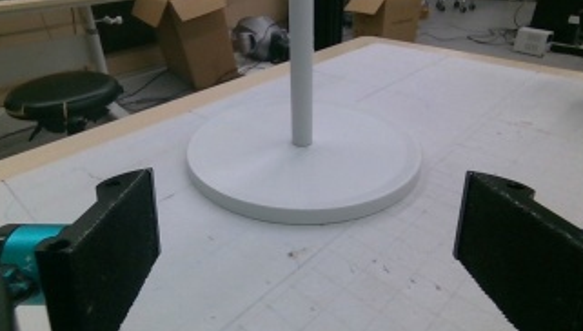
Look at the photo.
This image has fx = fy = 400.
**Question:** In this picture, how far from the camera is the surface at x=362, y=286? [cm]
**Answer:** 23.2 centimetres or so.

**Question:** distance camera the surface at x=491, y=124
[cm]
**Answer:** I'd estimate 41.8 centimetres.

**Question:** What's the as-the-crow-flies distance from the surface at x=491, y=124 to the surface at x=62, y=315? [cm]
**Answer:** roughly 43.5 centimetres

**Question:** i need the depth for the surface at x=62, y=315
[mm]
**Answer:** About 64 millimetres from the camera.

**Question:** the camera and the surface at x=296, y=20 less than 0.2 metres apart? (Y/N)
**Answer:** N

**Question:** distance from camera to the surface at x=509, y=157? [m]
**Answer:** 0.360 metres, roughly.

